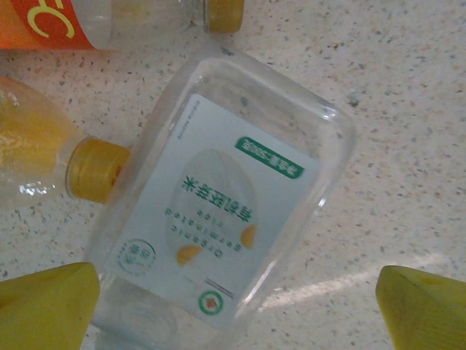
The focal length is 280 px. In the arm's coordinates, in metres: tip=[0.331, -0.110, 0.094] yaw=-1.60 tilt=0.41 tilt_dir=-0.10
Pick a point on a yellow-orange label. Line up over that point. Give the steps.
Yellow-orange label: pixel (31, 23)
Spot straight below the gripper: (235, 248)
Error right in the image ≈ -0.087 m
Error up in the image ≈ 0.098 m
Image right, in the arm's axes = (cos(yaw), sin(yaw)) = (cos(-1.60), sin(-1.60)) = (-0.029, -1.000)
Image up, in the arm's axes = (-sin(yaw), cos(yaw)) = (1.000, -0.029)
Move = error right × image right + error up × image up = -0.087 × (-0.029, -1.000) + 0.098 × (1.000, -0.029) = (0.101, 0.084) m
Target = tip + move = (0.331, -0.110) + (0.101, 0.084) = (0.432, -0.026) m
Distance to move = √(0.101² + 0.084²) = 0.131 m
Lined up before moving (within 0.02 m)? 0.131 ≥ 0.02, so no
